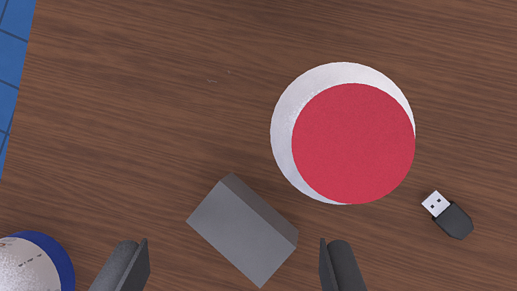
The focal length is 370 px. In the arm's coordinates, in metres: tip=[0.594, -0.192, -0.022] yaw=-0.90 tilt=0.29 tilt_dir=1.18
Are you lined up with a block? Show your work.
Block: at (244, 229)
Spot straight below the gripper: (247, 231)
Offset right in the picture: about -0.002 m
Offset up in the picture: about 0.001 m
Picture right, in the arm's axes = (cos(yaw), sin(yaw)) = (cos(-0.90), sin(-0.90)) = (0.622, -0.783)
Picture up, in the arm's axes = (-sin(yaw), cos(yaw)) = (0.783, 0.622)
Move = offset right * picture right + offset up * picture up = -0.002 * (0.622, -0.783) + 0.001 * (0.783, 0.622) = (0.000, 0.002) m
Goal = tip + move = (0.594, -0.192) + (0.000, 0.002) = (0.594, -0.190) m
Distance to move = sqrt(0.000^2 + 0.002^2) = 0.002 m
Lined up (within 0.02 m)? 0.002 < 0.02, so yes
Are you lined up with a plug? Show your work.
Plug: at (447, 215)
Spot straight below the gripper: (247, 231)
Offset right in the picture: about 0.117 m
Offset up in the picture: about 0.007 m
Picture right, in the arm's axes = (cos(yaw), sin(yaw)) = (cos(-0.90), sin(-0.90)) = (0.622, -0.783)
Picture up, in the arm's axes = (-sin(yaw), cos(yaw)) = (0.783, 0.622)
Move = offset right * picture right + offset up * picture up = 0.117 * (0.622, -0.783) + 0.007 * (0.783, 0.622) = (0.078, -0.087) m
Goal = tip + move = (0.594, -0.192) + (0.078, -0.087) = (0.672, -0.279) m
Distance to move = sqrt(0.078^2 + (-0.087)^2) = 0.117 m
Lined up (within 0.02 m)? 0.117 >= 0.02, so no
